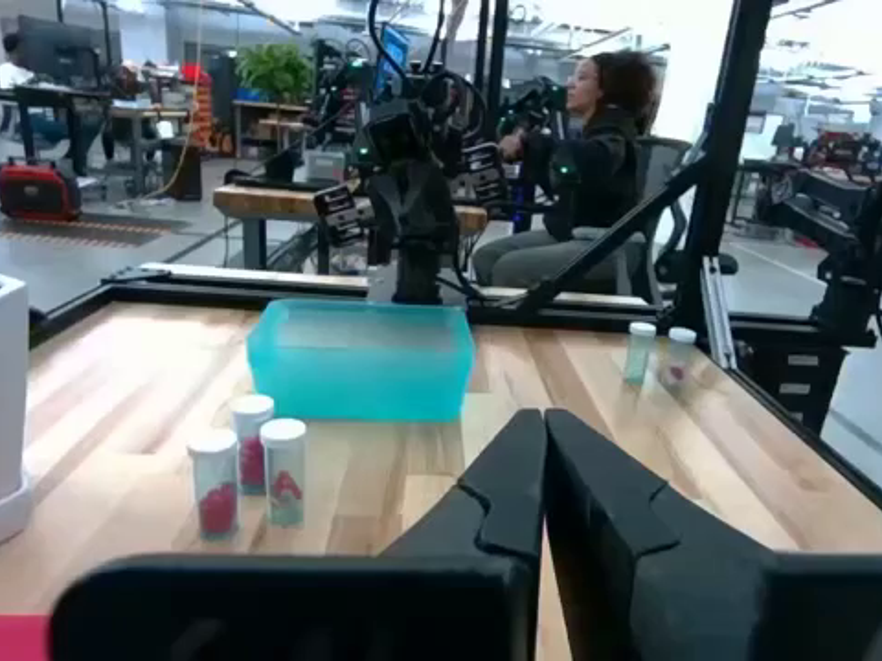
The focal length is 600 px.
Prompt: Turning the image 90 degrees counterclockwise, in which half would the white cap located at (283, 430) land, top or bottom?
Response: bottom

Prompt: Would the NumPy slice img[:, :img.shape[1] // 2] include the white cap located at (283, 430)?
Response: yes

